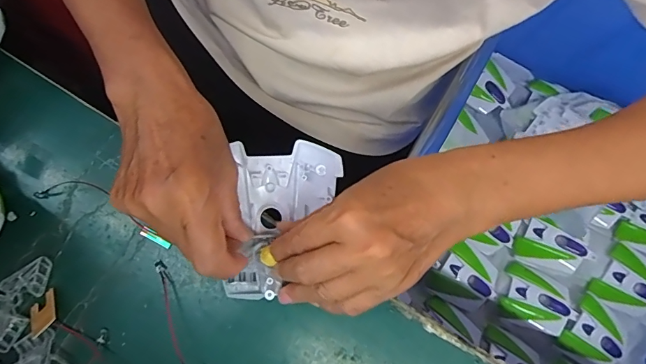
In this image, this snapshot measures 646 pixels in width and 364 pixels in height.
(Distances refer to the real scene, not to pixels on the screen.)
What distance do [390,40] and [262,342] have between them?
0.854 ft

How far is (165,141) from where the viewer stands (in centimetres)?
23.4

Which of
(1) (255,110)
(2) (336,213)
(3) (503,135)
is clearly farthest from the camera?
(3) (503,135)

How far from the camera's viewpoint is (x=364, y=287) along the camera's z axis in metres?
0.26

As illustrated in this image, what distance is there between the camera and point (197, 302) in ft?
1.03

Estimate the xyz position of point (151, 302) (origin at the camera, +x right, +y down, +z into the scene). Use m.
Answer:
(-0.128, 0.089, 0.309)

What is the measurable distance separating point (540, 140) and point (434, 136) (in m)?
0.14

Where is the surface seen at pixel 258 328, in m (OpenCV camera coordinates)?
(-0.049, 0.106, 0.313)

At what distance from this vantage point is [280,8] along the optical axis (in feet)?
1.15

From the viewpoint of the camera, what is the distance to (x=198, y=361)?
0.30m

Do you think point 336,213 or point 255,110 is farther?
point 255,110

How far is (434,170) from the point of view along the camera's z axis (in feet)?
0.87

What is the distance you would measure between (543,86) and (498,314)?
1.276 feet

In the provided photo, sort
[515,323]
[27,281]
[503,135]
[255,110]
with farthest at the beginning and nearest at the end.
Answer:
[503,135], [515,323], [255,110], [27,281]

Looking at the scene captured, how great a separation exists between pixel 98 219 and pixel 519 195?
0.969 ft

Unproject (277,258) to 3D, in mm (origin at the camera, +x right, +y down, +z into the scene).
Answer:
(-33, 52, 293)

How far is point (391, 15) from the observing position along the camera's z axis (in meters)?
0.33

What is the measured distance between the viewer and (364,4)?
1.080 ft

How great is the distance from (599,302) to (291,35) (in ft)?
2.02

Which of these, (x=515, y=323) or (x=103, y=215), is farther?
(x=515, y=323)

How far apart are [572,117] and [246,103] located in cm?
54.2

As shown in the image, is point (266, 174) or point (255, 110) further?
point (255, 110)

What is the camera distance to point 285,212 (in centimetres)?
31.8
